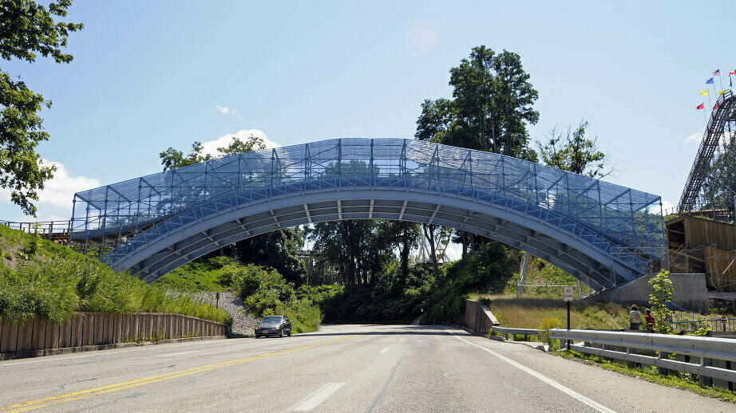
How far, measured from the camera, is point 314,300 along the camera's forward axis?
77938 millimetres

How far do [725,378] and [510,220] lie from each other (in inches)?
1250

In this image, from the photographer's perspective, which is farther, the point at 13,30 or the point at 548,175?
the point at 548,175

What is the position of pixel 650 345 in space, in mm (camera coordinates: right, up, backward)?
(5850, -2888, -11023)

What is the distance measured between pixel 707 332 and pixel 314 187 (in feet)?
95.1

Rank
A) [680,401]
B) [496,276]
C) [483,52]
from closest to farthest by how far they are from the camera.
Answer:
[680,401]
[496,276]
[483,52]

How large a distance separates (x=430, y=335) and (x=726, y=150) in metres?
38.3

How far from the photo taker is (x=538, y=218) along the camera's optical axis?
39438 millimetres

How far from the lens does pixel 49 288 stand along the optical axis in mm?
17016

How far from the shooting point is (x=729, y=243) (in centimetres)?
3881

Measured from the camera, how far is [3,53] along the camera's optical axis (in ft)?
75.2

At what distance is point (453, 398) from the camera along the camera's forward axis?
24.5ft

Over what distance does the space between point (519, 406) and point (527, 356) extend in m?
9.24

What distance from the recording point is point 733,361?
8.29 metres

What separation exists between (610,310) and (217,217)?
28.1m

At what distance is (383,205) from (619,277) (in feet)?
63.0

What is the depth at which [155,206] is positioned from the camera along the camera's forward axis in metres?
40.5

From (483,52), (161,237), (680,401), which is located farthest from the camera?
(483,52)

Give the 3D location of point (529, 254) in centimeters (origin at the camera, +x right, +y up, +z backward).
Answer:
(1678, -501, -5519)

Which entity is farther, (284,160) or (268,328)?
(284,160)

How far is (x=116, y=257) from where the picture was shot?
38.8 metres

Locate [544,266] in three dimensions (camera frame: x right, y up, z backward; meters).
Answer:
(18.66, -6.39, -56.38)

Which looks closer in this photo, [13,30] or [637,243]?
[13,30]
